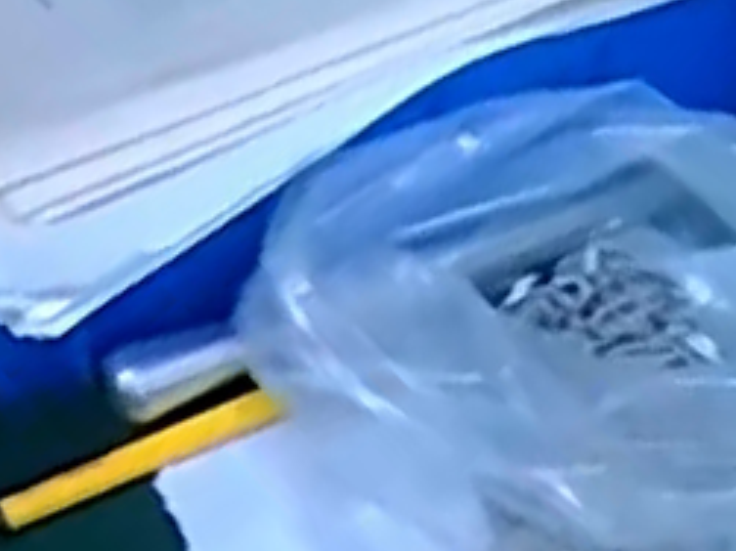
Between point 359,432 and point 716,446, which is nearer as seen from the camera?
point 716,446

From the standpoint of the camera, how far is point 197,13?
16.57 inches

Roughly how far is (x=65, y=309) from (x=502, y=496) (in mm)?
125

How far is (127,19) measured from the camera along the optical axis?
1.388ft

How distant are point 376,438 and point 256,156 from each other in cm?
9.7

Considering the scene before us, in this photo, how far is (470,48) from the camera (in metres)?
0.424

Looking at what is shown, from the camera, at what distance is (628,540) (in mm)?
436

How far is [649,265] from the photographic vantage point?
19.27 inches

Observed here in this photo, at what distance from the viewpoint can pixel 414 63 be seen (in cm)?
41.8

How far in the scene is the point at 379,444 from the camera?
461mm

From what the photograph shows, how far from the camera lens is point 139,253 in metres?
0.393

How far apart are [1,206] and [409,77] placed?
101mm

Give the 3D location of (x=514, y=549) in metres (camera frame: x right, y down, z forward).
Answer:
(0.038, 0.071, 0.443)

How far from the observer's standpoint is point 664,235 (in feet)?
1.673

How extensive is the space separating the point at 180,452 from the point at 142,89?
0.113 meters

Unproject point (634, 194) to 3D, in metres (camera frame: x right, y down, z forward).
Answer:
(0.082, -0.025, 0.512)

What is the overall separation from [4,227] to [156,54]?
5.5 centimetres

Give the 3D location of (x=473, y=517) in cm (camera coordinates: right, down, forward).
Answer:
(2.8, 6.3, 44.7)

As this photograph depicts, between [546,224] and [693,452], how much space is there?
96mm
